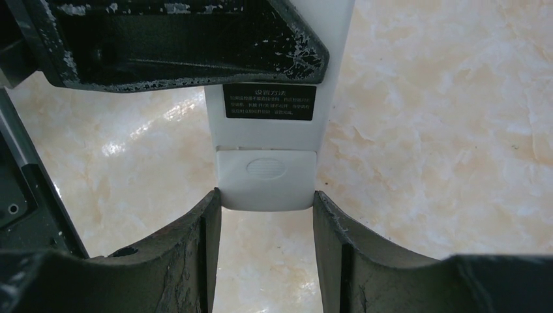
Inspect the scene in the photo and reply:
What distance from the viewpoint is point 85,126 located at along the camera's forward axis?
11.84 inches

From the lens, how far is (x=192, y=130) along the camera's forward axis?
29.7 cm

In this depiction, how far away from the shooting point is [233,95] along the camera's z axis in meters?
0.11

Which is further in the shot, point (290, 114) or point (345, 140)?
point (345, 140)

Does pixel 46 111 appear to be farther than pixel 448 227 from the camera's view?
Yes

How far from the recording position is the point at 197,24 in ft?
0.27

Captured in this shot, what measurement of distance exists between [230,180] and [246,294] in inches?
7.48

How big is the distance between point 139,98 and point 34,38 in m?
0.25

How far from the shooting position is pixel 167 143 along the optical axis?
0.30m

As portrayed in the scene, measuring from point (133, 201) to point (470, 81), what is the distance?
14.81 inches

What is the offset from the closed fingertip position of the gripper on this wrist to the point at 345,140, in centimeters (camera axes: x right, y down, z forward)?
(7.6, -3.9, 14.3)

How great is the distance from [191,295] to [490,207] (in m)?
0.31

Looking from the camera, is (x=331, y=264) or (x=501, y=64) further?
(x=501, y=64)

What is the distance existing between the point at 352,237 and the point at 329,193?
0.670ft

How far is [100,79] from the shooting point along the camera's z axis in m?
0.08

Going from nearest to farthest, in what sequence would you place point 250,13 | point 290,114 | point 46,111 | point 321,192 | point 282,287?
point 250,13 → point 290,114 → point 321,192 → point 282,287 → point 46,111

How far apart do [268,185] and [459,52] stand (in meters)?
0.28

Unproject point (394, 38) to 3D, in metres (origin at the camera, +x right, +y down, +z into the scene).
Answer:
(0.127, -0.129, 0.300)

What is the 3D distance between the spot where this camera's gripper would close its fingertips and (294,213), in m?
0.14

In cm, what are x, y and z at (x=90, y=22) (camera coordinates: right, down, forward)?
(-5.1, -3.7, 7.6)

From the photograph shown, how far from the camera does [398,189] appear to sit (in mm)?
287

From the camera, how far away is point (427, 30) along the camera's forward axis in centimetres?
30.0

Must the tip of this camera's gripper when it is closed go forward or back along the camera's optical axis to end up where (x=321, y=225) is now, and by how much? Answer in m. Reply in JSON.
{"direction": "back", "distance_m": 0.033}

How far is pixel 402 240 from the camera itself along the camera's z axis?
283 millimetres

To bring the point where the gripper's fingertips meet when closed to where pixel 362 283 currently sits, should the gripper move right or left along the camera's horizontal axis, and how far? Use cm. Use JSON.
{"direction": "right", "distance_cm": 2.3}

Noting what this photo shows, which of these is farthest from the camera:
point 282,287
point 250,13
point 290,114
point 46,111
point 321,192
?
point 46,111

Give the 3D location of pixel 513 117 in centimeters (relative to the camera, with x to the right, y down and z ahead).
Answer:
(24.7, -4.2, 29.0)
